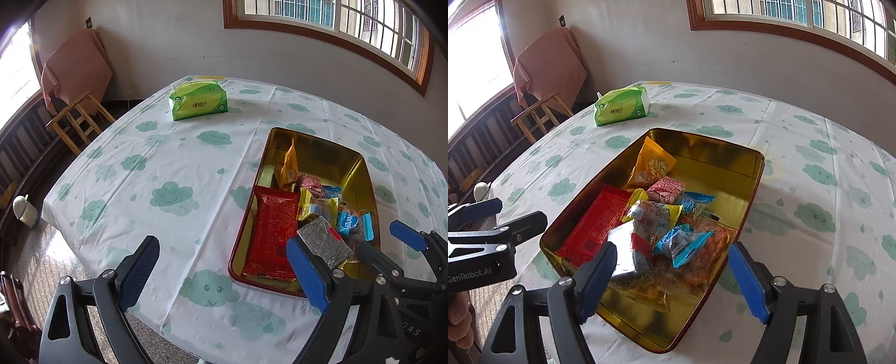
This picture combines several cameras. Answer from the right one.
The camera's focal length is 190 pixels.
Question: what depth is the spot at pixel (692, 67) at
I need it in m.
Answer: 1.165 meters

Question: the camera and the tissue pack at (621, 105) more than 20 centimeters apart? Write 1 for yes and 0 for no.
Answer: 1

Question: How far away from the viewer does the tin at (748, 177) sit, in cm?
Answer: 24.9 centimeters

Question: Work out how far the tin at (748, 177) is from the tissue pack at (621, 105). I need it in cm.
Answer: 33.1 centimeters

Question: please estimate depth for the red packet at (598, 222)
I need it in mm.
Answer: 194 millimeters

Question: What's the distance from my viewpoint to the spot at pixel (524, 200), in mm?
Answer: 293 millimeters

